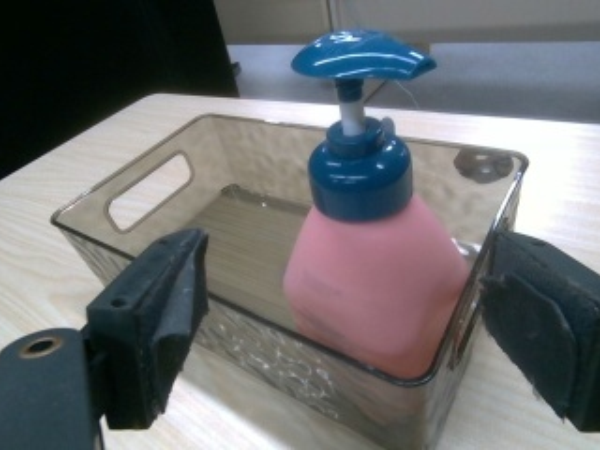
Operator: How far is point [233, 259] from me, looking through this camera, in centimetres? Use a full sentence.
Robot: In camera coordinates, point [233, 259] has a depth of 31.9 centimetres.
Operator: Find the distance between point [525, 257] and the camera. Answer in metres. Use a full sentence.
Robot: The distance between the lens and point [525, 257] is 0.084 metres.
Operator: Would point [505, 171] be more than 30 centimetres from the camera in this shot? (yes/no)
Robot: No
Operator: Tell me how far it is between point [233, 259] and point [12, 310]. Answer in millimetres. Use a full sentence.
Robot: In the real scene, point [233, 259] and point [12, 310] are separated by 184 millimetres, point to point.
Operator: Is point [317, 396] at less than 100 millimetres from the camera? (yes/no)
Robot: No
